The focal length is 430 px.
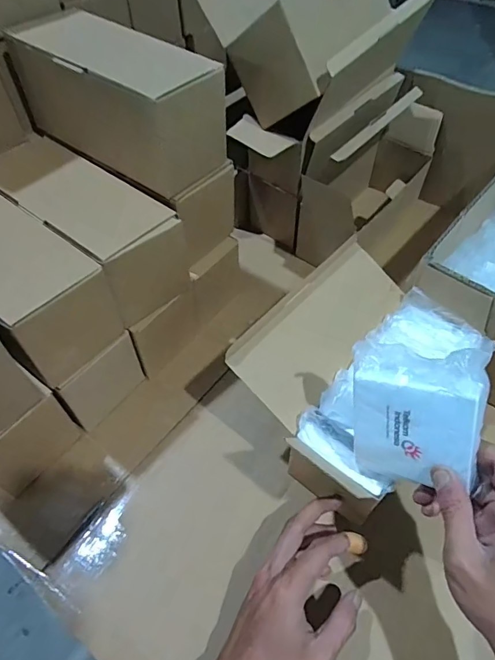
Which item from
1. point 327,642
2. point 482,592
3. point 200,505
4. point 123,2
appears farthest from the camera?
point 123,2

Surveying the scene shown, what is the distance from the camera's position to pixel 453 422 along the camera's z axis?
0.956ft

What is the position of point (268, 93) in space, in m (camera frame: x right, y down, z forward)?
(0.024, -0.270, 0.498)

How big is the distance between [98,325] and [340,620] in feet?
1.097

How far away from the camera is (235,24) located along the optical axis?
0.523 meters

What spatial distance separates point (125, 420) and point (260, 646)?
0.886 feet

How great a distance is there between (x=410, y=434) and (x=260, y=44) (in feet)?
1.401

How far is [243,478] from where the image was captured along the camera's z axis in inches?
17.97

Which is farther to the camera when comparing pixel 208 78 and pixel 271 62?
pixel 271 62

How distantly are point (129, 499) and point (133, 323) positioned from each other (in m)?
0.185

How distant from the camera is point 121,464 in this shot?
467mm

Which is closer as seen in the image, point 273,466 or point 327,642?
point 327,642

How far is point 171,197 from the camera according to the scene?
0.436 m

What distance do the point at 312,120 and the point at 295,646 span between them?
50.8 centimetres

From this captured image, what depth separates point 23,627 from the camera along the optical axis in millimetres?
996

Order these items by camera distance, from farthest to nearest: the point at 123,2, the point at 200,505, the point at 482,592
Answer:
the point at 123,2 > the point at 200,505 > the point at 482,592

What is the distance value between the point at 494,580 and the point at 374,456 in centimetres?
10.9

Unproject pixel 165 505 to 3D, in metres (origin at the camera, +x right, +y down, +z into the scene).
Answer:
(-0.085, 0.183, 0.441)

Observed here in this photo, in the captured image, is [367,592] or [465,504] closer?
[465,504]

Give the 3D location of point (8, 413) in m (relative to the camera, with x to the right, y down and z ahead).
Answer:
(-0.208, 0.073, 0.376)

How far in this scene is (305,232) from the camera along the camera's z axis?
2.023 ft

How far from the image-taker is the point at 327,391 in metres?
0.402

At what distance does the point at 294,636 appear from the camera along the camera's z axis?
312 mm
